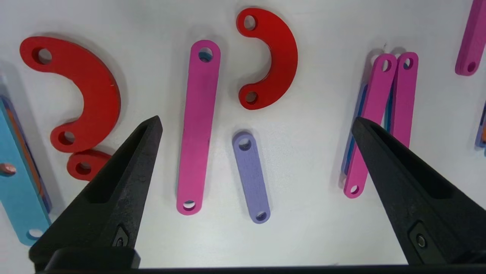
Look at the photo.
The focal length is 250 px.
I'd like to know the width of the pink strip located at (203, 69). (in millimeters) Around 20 mm.
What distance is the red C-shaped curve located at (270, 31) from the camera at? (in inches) Around 6.7 in.
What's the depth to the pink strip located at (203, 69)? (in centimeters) Around 16.3 cm.
